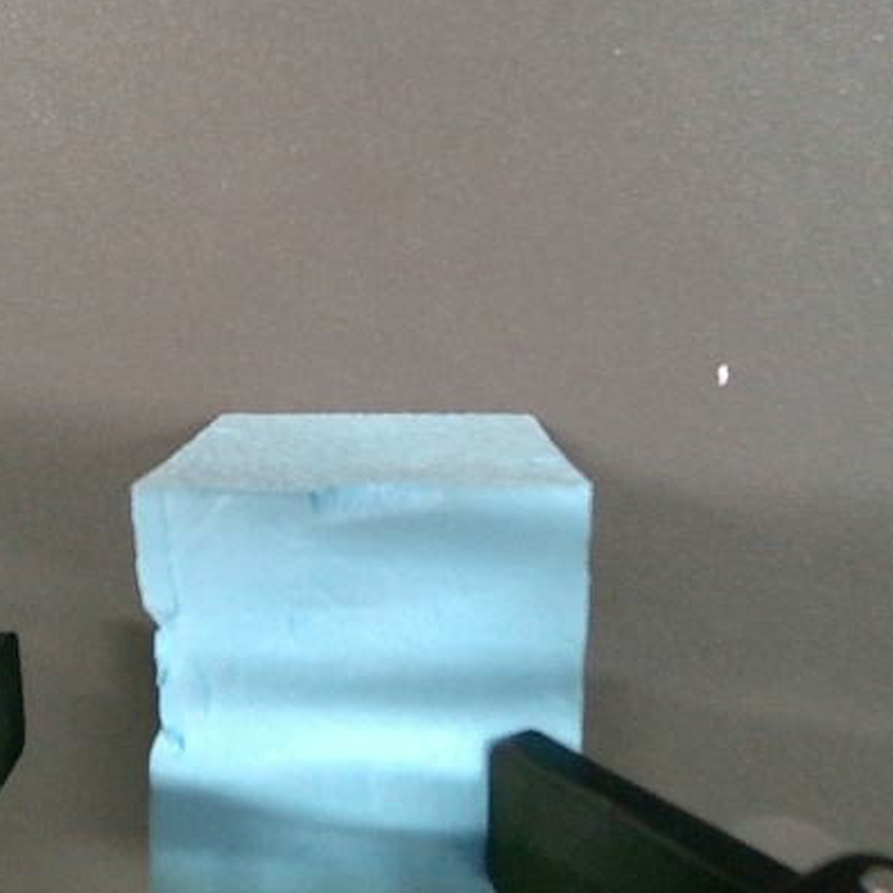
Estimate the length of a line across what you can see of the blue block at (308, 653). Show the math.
Real size ≈ 5.9 cm
Opposite edges: (154, 653), (584, 653)
Size in the image = 584 − 154 = 430 px
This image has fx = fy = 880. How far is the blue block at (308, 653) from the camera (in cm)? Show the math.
Depth = focal length × real size / size in the image = 880 × 5.9 / 430 = 12.1 cm
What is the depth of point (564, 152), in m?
0.158
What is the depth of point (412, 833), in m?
0.121
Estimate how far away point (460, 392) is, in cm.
16.4
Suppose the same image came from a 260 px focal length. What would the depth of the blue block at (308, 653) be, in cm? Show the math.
Depth = focal length × real size / size in the image = 260 × 5.9 / 430 = 3.6 cm
